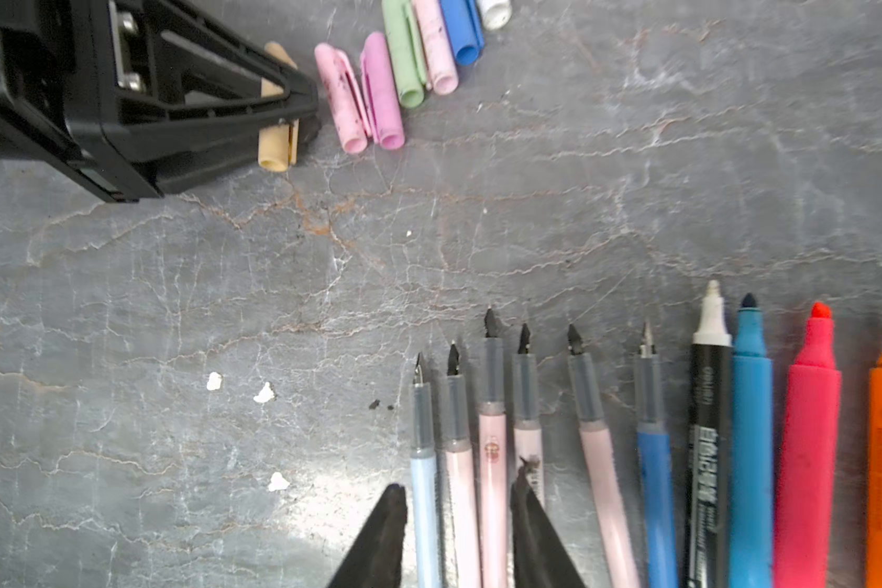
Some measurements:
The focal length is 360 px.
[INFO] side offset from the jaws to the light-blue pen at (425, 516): 1.2 centimetres left
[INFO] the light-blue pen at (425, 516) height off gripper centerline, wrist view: 5.9 centimetres down
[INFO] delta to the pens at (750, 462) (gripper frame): 11.7 centimetres right / 2.6 centimetres down / 3.7 centimetres forward
